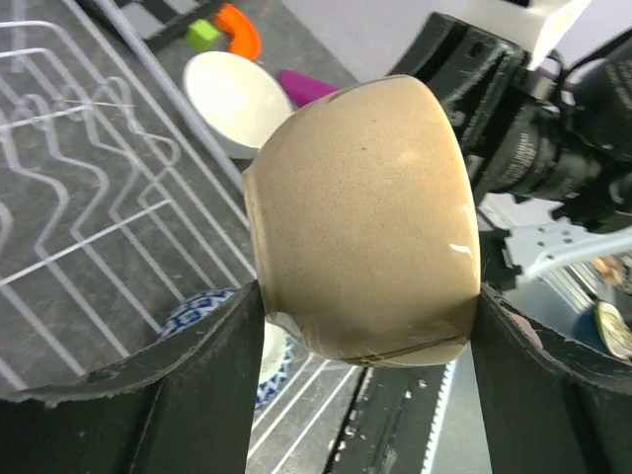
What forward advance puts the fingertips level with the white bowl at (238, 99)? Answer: roughly 326 mm
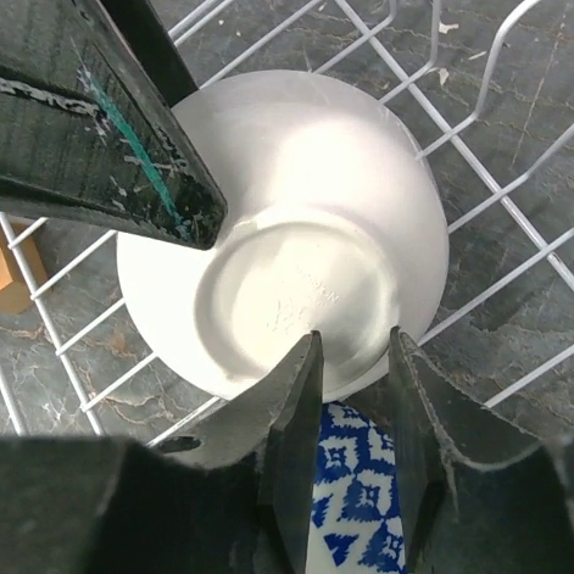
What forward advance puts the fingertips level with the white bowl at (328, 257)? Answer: roughly 12 mm
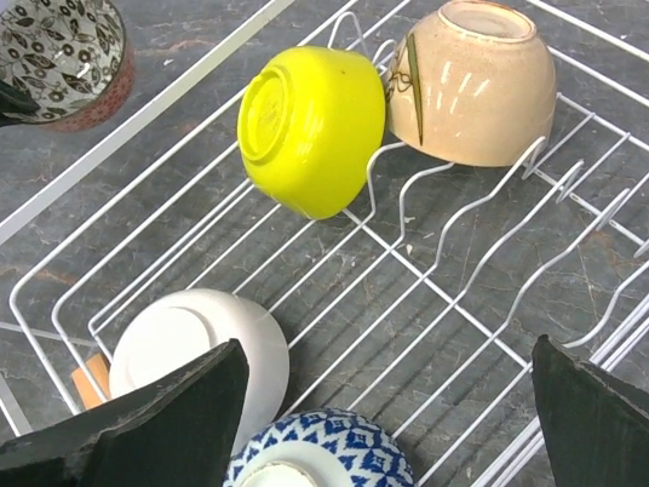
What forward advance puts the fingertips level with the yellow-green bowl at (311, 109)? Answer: roughly 187 mm
